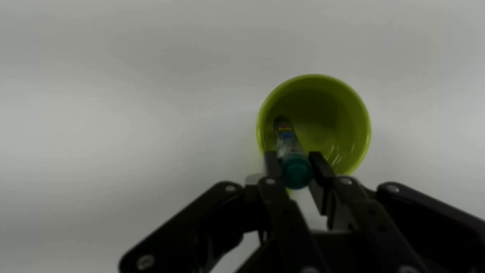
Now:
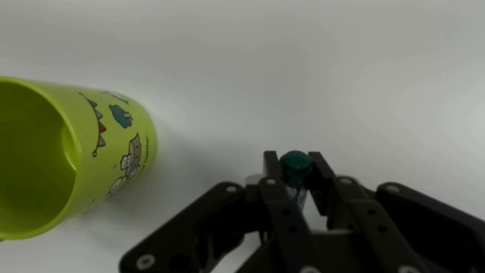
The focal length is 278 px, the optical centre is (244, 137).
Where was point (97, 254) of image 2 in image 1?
hidden
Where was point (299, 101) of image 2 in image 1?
[436, 70]
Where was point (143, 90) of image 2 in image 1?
hidden
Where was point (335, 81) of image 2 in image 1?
[457, 49]
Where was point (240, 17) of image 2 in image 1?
[375, 26]
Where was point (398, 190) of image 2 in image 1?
on the gripper
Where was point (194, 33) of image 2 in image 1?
[345, 45]
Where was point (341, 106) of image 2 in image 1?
[468, 65]
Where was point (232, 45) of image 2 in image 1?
[375, 45]
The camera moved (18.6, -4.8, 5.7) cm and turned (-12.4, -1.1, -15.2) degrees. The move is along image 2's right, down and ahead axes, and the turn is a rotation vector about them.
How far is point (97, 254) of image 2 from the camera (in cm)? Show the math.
Match in image 1: hidden, so can't triangulate
Estimated depth ≈ 25.0 cm
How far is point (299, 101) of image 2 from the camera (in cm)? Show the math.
Match in image 1: (436, 70)
Lens distortion: small
Without the rotation = (436, 70) rotated by (12.4, 1.1, 15.2) degrees = (476, 61)
Shift in x = 476 - 299 = 177 px
Pixels from centre = 476 - 244 = 232 px
Depth = (focal length * move right - pixels from centre * move ahead) / shift = (278 * 18.6 - 232 * 5.7) / 177 = (5170.8 - 1322.4) / 177 = 3848.4 / 177 = 21.7 cm
